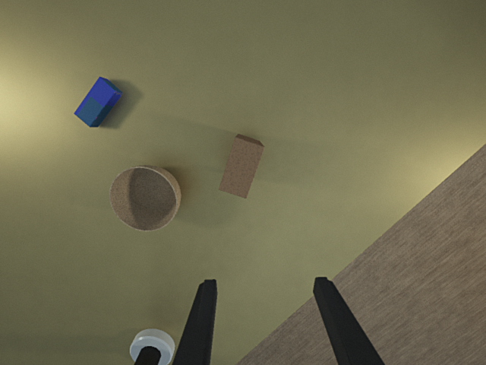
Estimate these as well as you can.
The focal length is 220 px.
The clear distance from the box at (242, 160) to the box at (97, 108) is 0.193 m.
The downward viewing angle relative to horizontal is 75 deg.
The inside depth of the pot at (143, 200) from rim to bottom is 0.050 m.
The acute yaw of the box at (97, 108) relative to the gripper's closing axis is 46 deg.
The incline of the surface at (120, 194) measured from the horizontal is 79 deg.
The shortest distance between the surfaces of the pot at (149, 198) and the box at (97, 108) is 0.090 m.
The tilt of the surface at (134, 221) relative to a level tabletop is 84 deg.
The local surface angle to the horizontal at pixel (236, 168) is 0 deg.
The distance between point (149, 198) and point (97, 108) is 0.162 m.
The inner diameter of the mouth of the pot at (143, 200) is 0.101 m.
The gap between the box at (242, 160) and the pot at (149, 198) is 0.075 m.
